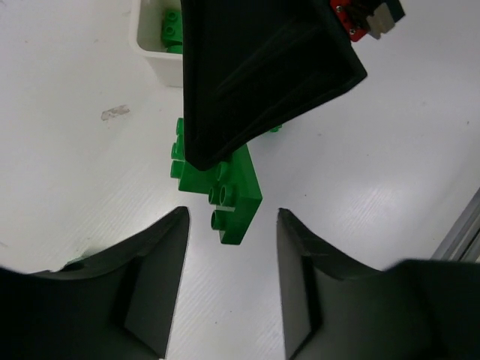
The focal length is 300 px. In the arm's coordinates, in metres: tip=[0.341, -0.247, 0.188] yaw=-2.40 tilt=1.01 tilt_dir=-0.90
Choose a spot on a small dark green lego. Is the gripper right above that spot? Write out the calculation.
Small dark green lego: at (230, 184)
Spot straight below the gripper: (227, 215)
Error right in the image ≈ -0.001 m
Error up in the image ≈ 0.013 m
Image right, in the arm's axes = (cos(yaw), sin(yaw)) = (cos(-2.40), sin(-2.40)) = (-0.737, -0.675)
Image up, in the arm's axes = (-sin(yaw), cos(yaw)) = (0.675, -0.737)
Move = error right × image right + error up × image up = -0.001 × (-0.737, -0.675) + 0.013 × (0.675, -0.737) = (0.010, -0.009) m
Goal = tip + move = (0.341, -0.247) + (0.010, -0.009) = (0.351, -0.256) m
Distance to move = √(0.010² + (-0.009)²) = 0.013 m
Lined up (within 0.02 m)? 0.013 < 0.02, so yes
